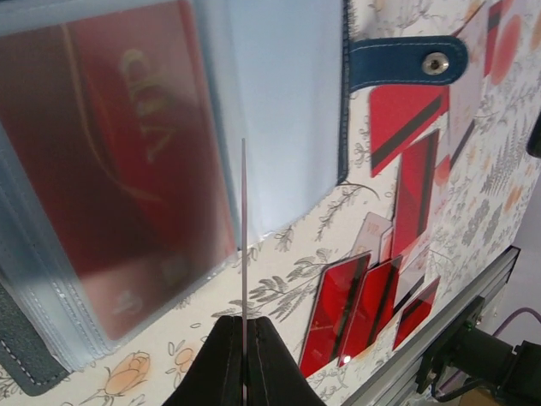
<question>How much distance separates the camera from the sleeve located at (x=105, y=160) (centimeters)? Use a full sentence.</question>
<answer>The depth of the sleeve located at (x=105, y=160) is 9 centimeters.</answer>
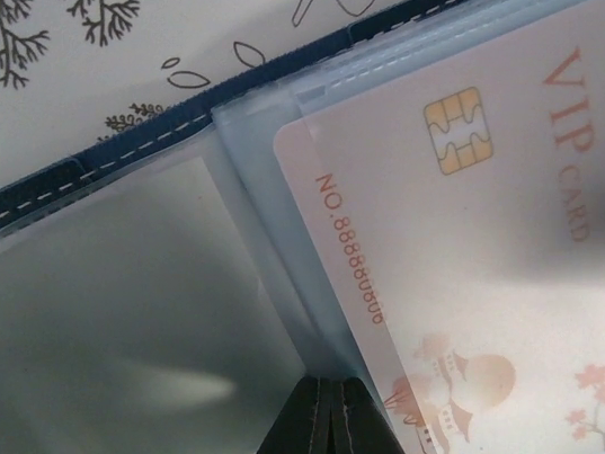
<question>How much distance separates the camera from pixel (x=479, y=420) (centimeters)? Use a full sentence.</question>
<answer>The depth of pixel (x=479, y=420) is 9 centimeters.</answer>
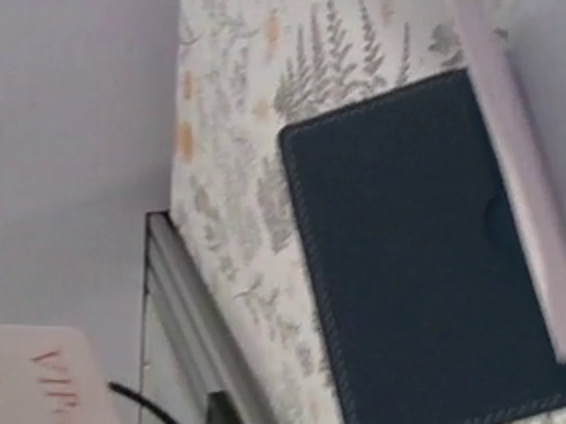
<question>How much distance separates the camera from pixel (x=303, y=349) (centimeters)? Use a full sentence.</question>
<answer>The depth of pixel (x=303, y=349) is 44 centimeters.</answer>
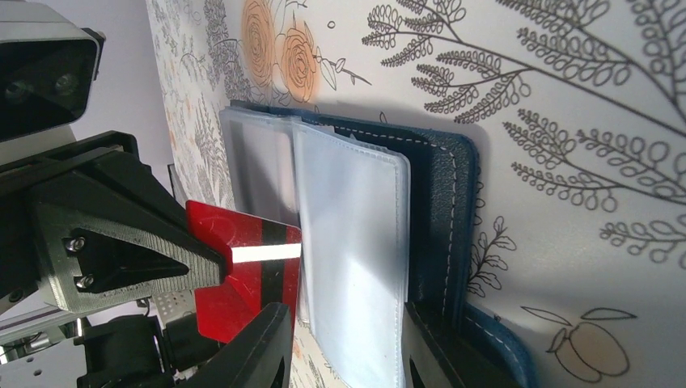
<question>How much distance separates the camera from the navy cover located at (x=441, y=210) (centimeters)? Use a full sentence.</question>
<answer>The depth of the navy cover located at (x=441, y=210) is 8 centimeters.</answer>
